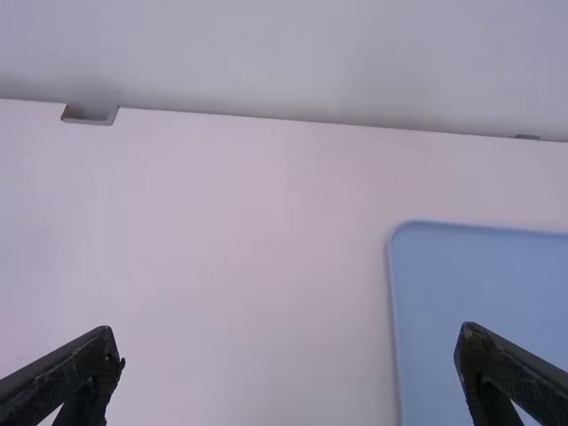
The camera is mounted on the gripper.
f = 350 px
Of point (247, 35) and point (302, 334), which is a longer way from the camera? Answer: point (247, 35)
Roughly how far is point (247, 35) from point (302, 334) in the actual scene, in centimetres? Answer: approximately 31.0 cm
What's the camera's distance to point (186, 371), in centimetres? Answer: approximately 29.6 cm
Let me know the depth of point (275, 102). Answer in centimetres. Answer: approximately 44.6 cm
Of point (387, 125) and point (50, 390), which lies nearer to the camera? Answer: point (50, 390)
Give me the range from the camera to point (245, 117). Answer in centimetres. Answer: approximately 44.1 cm
